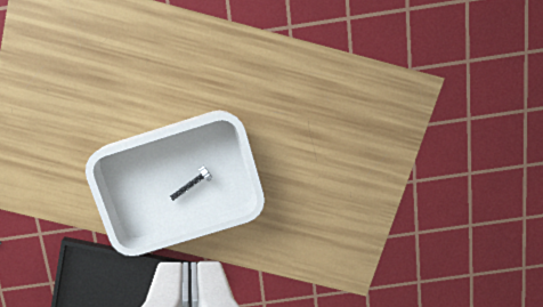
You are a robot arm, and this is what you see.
Taking depth into account, what's the distance between pixel (350, 87) and the bolt at (193, 183) in cm? Roughly is fine.
16 cm
Quick one: depth of the tray at (163, 171) in cm? Roughly is fine.
40 cm
What's the spatial distance between pixel (534, 291) and the tray at (163, 171) in cm? Roughly is fine.
37 cm
Checking: how far is the bolt at (193, 183) from my camera right now in cm? Roughly is fine.
40 cm
